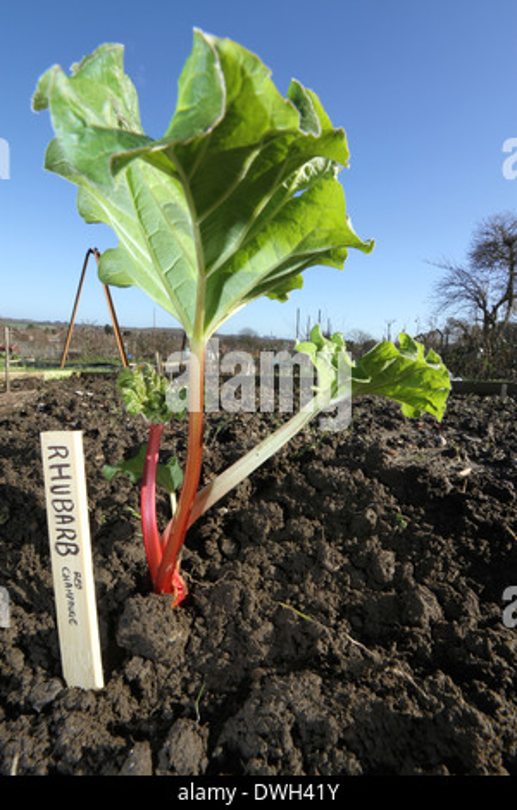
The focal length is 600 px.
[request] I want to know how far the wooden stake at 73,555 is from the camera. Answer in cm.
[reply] I'd estimate 35.1 cm.
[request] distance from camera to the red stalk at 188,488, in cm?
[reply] That's 38.0 cm.
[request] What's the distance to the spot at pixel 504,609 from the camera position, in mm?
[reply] Its depth is about 406 mm.
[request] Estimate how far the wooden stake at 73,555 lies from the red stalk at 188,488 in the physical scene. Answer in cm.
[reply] I get 7.9 cm.
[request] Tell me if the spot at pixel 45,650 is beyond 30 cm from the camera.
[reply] yep
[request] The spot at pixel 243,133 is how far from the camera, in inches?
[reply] I'd say 10.5 in.
